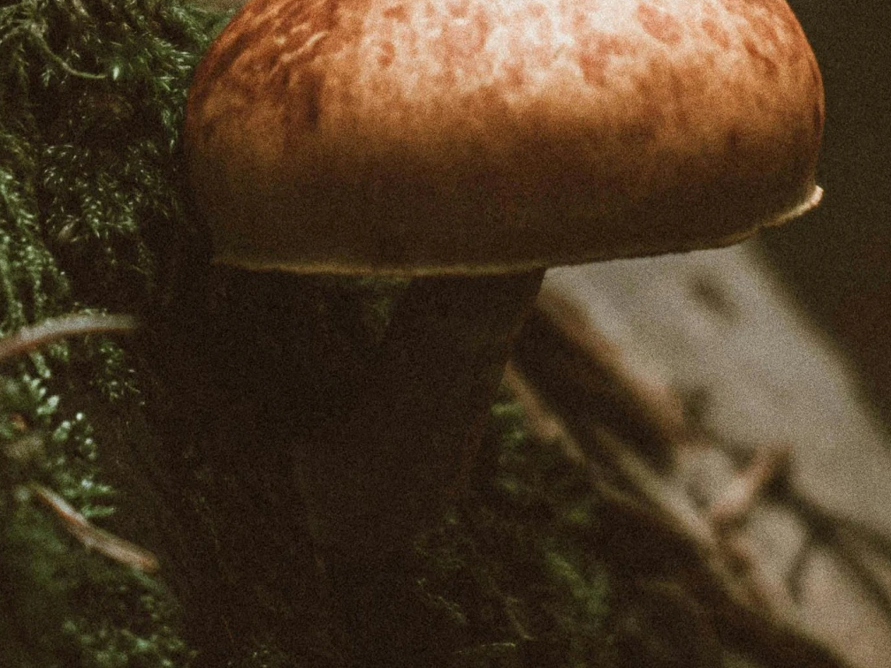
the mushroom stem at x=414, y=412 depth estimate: 12.3 centimetres
